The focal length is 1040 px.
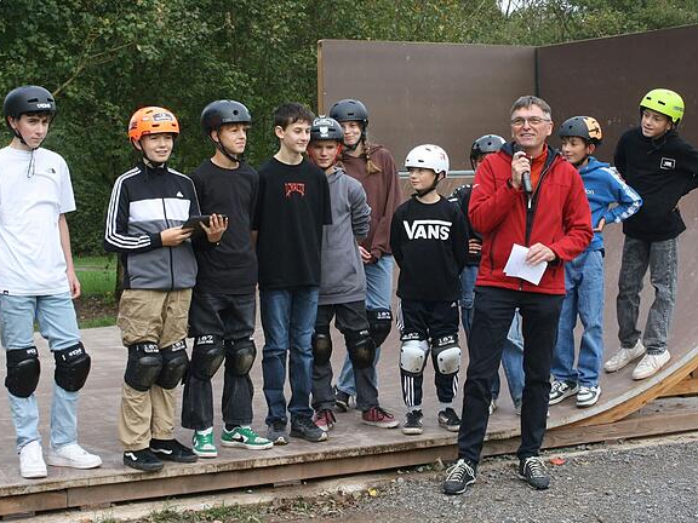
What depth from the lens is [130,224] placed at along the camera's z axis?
4.60 metres

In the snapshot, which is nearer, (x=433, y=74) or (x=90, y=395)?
(x=90, y=395)

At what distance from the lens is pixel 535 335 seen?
4994 mm

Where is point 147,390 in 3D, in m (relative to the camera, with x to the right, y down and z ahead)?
(-0.90, 0.58, 4.65)

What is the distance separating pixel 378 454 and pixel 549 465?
0.98 m

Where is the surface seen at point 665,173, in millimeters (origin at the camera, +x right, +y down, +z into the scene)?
(1861, -516, 6069)

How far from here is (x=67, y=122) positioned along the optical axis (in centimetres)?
1396

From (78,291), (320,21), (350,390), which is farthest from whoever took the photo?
(320,21)

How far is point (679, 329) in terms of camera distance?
660cm

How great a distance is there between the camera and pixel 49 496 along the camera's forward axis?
4501mm

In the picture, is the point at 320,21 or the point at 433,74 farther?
the point at 320,21

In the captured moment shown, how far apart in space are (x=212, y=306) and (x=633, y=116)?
6.59 meters

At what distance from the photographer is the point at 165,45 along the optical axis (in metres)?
12.6

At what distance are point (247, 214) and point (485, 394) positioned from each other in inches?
56.3

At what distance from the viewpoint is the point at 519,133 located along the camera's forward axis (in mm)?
4901

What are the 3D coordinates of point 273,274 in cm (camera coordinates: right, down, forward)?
(-37, 6, 505)

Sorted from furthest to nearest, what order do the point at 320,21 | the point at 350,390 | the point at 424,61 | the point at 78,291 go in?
the point at 320,21 → the point at 424,61 → the point at 350,390 → the point at 78,291

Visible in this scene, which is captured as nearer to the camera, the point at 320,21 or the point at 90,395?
the point at 90,395

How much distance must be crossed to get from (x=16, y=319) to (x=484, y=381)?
2166 mm

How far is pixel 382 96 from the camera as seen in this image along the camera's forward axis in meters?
10.3

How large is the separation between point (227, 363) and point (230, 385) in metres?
0.12

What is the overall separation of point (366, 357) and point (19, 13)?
8672 millimetres

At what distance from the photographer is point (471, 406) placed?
197 inches
